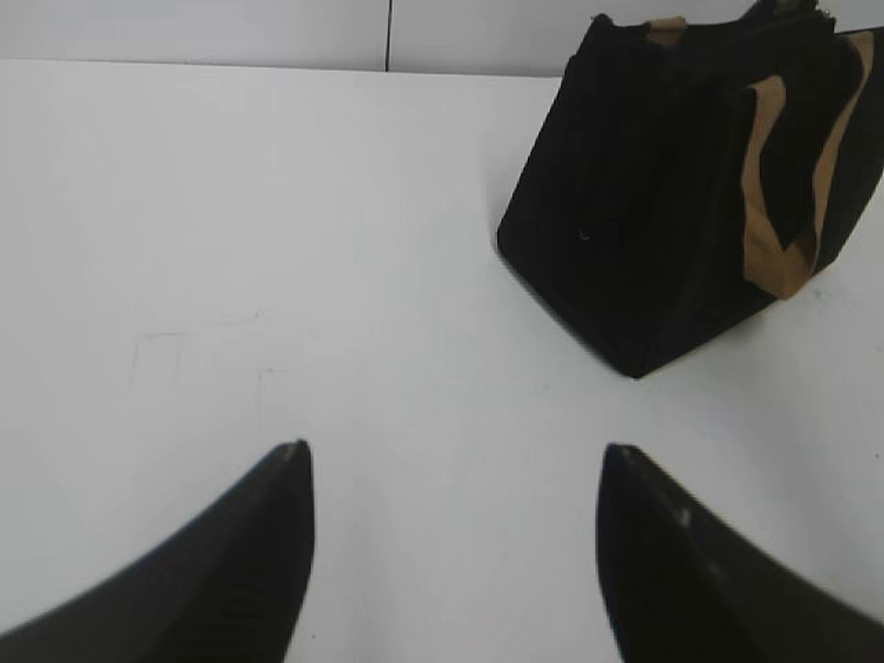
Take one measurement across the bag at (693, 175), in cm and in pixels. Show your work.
Physical size ≈ 21.1 cm
Opposite edges: (548, 114), (846, 240)
Apparent size = sqrt((846 - 548)^2 + (240 - 114)^2) = 324 px
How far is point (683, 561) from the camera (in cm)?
8.3
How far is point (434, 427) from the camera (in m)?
0.397
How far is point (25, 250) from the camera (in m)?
0.473
